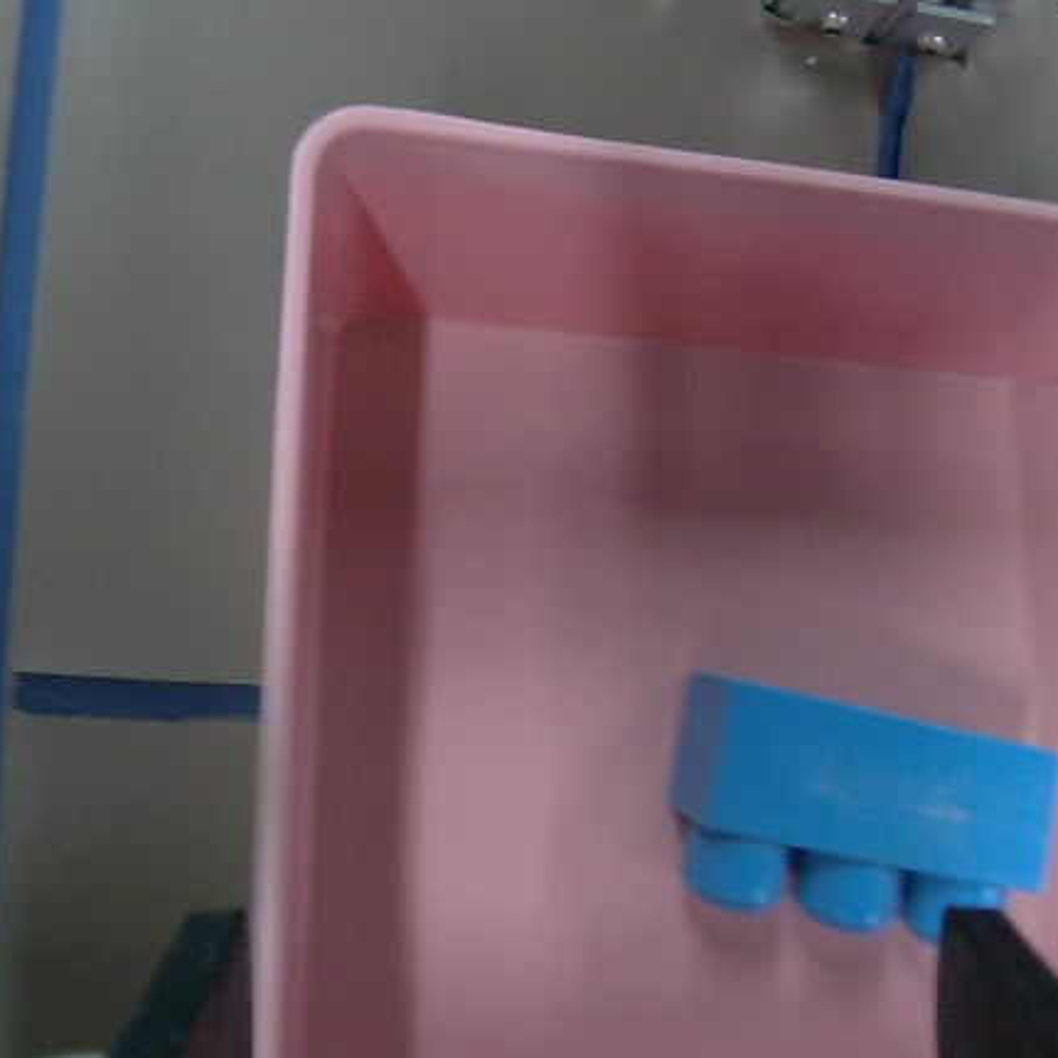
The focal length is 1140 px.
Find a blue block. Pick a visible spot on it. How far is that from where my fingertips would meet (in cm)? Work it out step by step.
Where the fingertips would meet: at (599, 923), depth: about 16.0 cm
Blue block: at (916, 818), depth: about 29.4 cm
Forward = object depth - fingertip depth = 29.4 - 16.0 = 13.4 cm
Right of the fingertips: about 9.2 cm
Down from the fingertips: about 2.1 cm
Distance = sqrt(forward^2 + right^2 + down^2) = sqrt(13.4^2 + 9.2^2 + 2.1^2) = 16.4 cm
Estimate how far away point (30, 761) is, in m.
0.290
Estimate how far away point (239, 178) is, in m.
0.312
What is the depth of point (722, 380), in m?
0.332
